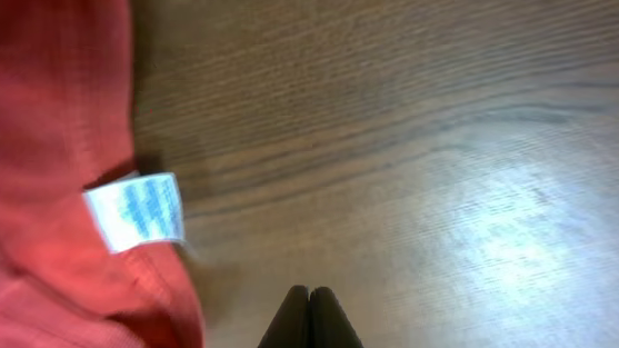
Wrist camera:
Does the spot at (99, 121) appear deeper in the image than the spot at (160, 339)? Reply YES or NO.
NO
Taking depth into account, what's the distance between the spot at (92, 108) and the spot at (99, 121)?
0.6 cm
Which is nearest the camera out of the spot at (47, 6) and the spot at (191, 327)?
the spot at (47, 6)
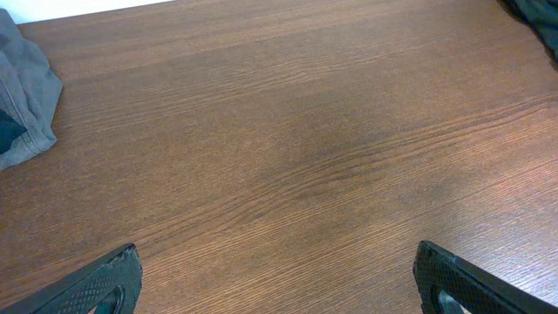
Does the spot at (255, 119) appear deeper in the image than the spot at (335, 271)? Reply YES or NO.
YES
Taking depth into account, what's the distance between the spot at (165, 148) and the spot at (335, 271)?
24.1 cm
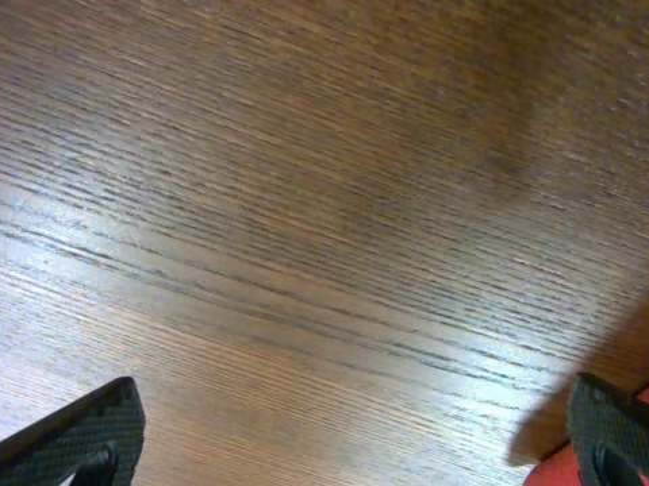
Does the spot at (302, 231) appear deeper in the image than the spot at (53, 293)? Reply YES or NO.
NO
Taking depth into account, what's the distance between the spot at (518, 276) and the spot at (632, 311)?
3.5 cm
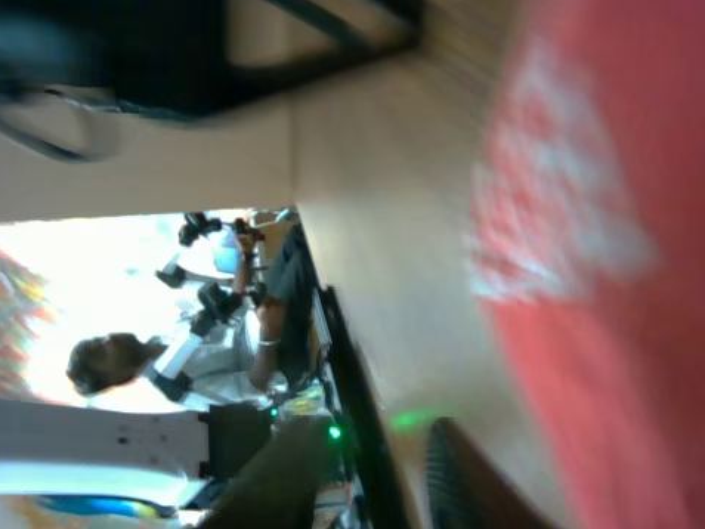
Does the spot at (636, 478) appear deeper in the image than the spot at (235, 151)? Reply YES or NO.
NO
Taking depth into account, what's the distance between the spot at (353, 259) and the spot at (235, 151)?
45.0 cm
